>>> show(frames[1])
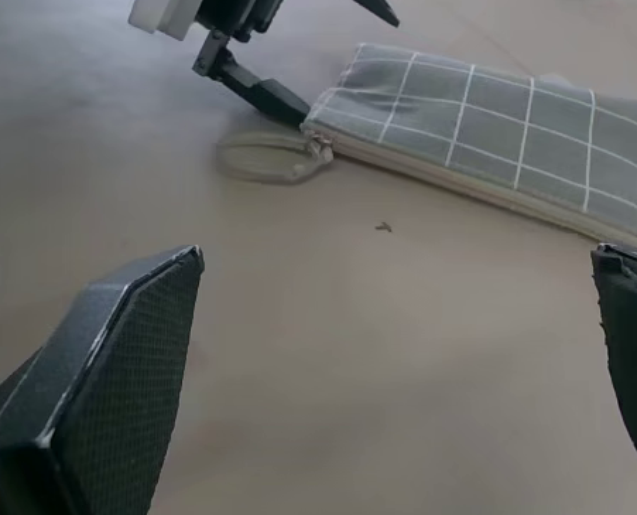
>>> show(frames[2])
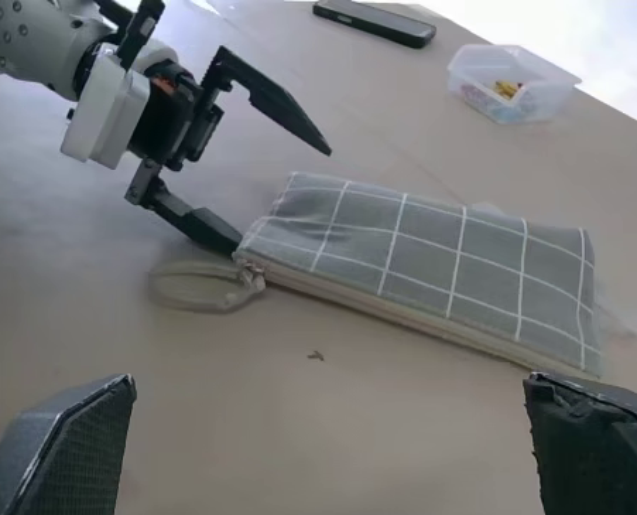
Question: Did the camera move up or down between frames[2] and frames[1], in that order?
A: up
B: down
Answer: B: down

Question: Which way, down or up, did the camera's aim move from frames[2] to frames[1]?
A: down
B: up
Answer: A: down

